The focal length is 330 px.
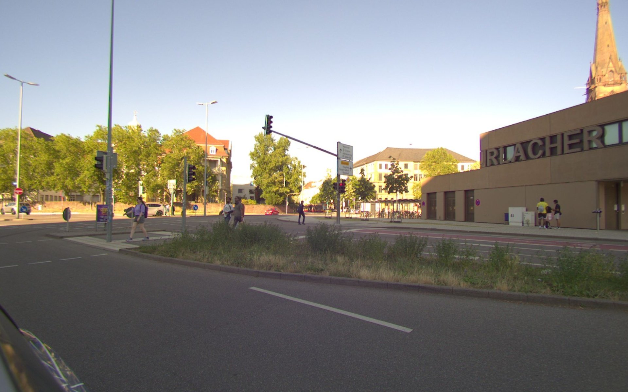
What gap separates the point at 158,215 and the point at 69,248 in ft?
103

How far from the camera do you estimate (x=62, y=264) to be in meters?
7.97

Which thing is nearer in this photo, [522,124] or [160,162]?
[522,124]

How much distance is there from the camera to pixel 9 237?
579 inches

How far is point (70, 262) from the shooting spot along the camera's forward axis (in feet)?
27.4

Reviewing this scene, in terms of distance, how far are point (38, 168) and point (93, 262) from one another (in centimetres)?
7948

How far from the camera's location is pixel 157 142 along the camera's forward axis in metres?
77.0

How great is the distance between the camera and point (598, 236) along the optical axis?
51.0 ft

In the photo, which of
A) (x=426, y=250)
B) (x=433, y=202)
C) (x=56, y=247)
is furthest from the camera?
(x=433, y=202)

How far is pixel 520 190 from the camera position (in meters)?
24.2

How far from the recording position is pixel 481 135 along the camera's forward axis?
2802cm

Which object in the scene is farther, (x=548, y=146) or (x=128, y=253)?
(x=548, y=146)

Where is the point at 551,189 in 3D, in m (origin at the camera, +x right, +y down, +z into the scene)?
(16.19, -0.32, 21.76)

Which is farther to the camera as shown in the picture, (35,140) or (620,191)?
(35,140)

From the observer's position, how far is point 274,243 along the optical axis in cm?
961

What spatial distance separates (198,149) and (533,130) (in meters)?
68.0

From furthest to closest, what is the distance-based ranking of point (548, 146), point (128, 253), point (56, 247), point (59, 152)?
1. point (59, 152)
2. point (548, 146)
3. point (56, 247)
4. point (128, 253)

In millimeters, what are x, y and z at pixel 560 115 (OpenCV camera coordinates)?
(16349, -5005, 21223)

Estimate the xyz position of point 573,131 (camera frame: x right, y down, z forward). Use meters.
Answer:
(16.56, -3.88, 20.45)

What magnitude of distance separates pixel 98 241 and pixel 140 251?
532cm

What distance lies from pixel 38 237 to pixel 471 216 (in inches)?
1214

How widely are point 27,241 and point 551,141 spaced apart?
96.5 ft

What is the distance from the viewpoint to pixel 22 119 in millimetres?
29646
